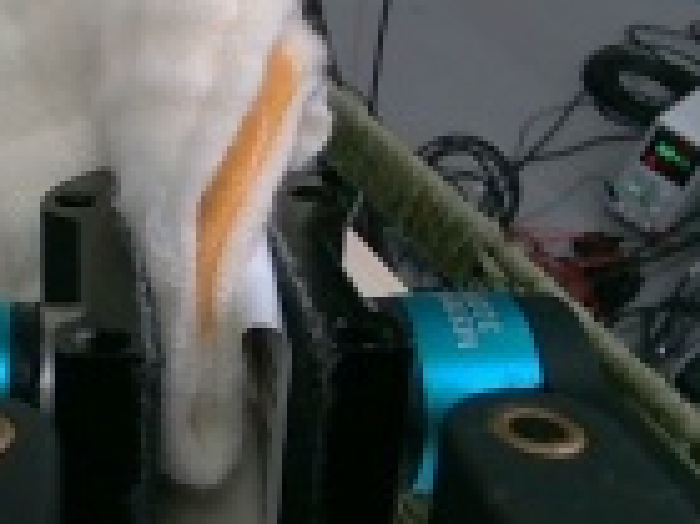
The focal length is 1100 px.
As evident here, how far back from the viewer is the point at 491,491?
2.70 inches

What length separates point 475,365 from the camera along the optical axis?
0.275 ft

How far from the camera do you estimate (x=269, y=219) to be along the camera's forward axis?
99 millimetres

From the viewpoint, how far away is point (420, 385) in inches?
3.25

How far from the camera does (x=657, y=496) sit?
0.07m

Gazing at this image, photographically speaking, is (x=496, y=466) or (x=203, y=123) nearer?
(x=496, y=466)

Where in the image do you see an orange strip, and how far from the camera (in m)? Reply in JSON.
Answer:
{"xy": [239, 168], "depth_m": 0.099}

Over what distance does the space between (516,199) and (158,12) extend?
143.5 cm

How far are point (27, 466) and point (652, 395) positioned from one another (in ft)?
0.63

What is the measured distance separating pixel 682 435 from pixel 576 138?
1.53m

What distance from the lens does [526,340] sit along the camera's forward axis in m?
0.09

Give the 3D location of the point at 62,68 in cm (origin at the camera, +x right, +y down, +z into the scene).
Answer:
(-3.5, -2.4, 13.2)

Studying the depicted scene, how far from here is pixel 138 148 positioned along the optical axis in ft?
0.35

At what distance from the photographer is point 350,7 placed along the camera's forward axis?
6.072ft

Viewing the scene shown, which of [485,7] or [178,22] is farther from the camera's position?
[485,7]

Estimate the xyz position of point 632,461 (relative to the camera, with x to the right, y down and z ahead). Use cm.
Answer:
(1.6, 1.2, 7.3)

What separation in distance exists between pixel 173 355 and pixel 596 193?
1589 millimetres
